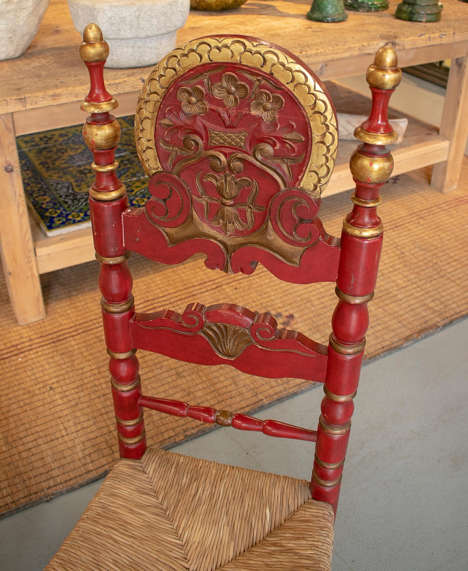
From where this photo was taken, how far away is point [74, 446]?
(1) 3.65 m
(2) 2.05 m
(2) 2.05 m
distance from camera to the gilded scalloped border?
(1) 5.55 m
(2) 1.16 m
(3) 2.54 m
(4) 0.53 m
(2) 1.16 m
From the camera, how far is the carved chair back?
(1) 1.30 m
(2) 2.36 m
(1) 1.30 m
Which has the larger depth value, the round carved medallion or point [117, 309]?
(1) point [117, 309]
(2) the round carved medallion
(1) point [117, 309]
